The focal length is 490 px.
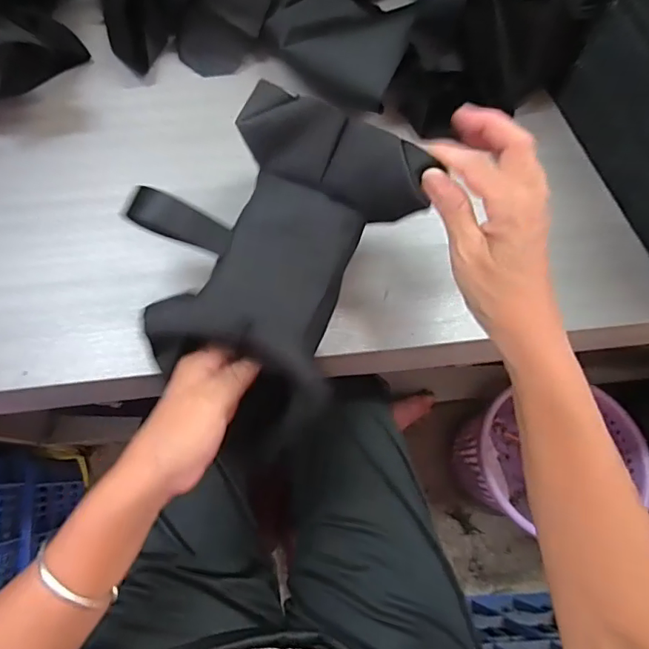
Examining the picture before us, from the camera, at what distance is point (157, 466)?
0.315m

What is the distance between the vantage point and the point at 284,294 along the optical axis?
0.362 meters

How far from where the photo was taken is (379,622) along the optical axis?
0.475 meters

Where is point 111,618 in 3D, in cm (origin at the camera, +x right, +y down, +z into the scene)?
(-18.9, 25.6, 42.7)

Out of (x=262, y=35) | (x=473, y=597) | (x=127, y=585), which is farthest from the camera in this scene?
(x=473, y=597)

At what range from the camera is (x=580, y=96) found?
0.516 meters

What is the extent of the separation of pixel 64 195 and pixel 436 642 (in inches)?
20.89

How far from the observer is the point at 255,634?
44.2cm

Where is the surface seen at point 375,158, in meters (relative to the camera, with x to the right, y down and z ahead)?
(0.033, -0.116, 0.345)

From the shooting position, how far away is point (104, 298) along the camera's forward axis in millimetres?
434

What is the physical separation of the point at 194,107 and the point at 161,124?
0.130ft

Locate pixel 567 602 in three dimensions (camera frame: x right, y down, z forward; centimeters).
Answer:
(15.4, 18.1, 36.7)

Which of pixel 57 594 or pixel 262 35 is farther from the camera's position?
pixel 262 35

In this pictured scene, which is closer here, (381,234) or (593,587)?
(593,587)

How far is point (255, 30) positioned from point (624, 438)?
88.2 centimetres

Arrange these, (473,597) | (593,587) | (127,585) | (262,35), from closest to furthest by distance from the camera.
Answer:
(593,587), (127,585), (262,35), (473,597)

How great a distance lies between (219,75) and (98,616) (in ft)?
1.659

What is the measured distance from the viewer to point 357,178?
353 mm

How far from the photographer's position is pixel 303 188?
36.3cm

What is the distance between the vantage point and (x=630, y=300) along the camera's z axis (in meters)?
0.517

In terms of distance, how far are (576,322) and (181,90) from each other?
0.477 meters

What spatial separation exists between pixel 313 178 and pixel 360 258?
6.20 inches

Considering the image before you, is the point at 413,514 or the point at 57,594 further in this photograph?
the point at 413,514
